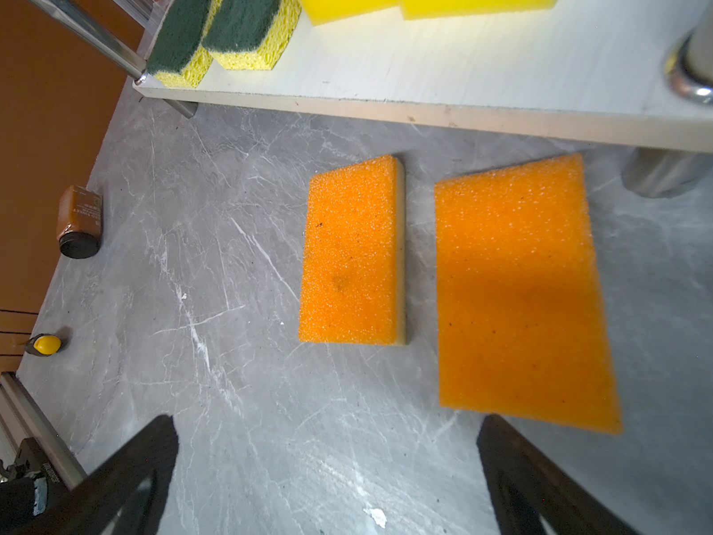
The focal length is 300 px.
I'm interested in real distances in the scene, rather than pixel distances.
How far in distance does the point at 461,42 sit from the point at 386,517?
232mm

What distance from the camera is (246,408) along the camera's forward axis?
0.755 feet

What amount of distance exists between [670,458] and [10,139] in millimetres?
802

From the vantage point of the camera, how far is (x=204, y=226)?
31.0cm

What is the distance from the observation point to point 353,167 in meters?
0.21

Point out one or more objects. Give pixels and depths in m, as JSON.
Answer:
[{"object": "worktop", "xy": [215, 278], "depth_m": 0.282}]

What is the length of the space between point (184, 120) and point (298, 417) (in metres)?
0.39

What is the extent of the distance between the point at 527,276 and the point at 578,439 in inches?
2.78

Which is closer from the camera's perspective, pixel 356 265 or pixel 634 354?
pixel 634 354

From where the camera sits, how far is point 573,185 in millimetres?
149

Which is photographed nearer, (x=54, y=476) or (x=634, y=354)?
(x=634, y=354)

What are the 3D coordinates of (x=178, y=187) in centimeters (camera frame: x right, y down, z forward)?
(-22.3, -9.4, 35.4)

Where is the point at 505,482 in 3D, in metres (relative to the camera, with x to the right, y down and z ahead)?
(0.040, 0.055, 0.088)

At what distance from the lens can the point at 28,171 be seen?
461 millimetres

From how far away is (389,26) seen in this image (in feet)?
0.54

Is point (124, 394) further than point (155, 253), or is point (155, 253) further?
point (155, 253)

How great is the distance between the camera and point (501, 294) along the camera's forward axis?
0.501ft

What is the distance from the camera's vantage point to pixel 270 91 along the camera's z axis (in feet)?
0.67
